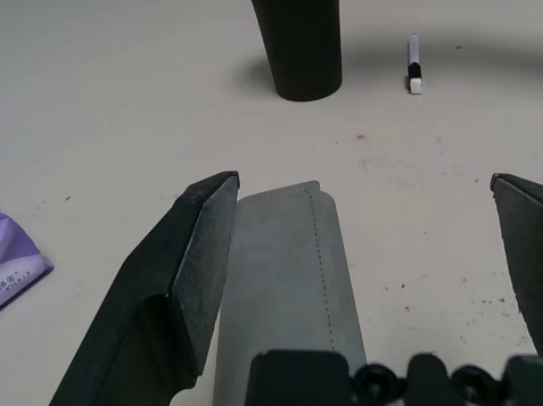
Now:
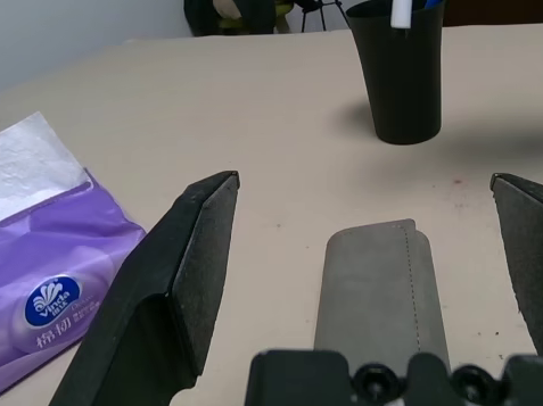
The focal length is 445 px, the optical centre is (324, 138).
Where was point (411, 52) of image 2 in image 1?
[309, 4]
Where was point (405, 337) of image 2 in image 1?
[314, 305]
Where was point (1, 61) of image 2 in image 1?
out of view
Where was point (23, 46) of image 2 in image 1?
out of view
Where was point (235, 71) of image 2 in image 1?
[118, 26]
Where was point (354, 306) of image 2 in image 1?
[260, 279]
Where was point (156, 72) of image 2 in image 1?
[23, 29]
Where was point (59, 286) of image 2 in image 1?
out of view
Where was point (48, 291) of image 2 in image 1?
out of view
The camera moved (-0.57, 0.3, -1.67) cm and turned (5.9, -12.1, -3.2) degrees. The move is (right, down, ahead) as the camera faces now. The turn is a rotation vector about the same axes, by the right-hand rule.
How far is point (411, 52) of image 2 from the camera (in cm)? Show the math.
In image 1: (309, 4)
Lens distortion: small
Corrected for the turn = (309, 4) rotated by (-5.9, 12.1, 3.2) degrees = (409, 53)
Parallax in x = 409 - 411 = -2 px, too small to triangulate
Estimated depth ≈ 34.3 cm
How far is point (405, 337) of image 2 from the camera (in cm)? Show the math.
In image 1: (314, 305)
Lens distortion: small
Corrected for the turn = (314, 305) rotated by (-5.9, 12.1, 3.2) degrees = (399, 365)
Parallax in y = 365 - 337 = 28 px
Pixels from centre = 365 - 138 = 227 px
Depth = (focal length × move down - pixels from centre × move ahead) / parallax = (445 × 0.3 - 227 × (-1.67)) / 28 = (133.5 - (-379.09)) / 28 = 512.59 / 28 = 18.3 cm
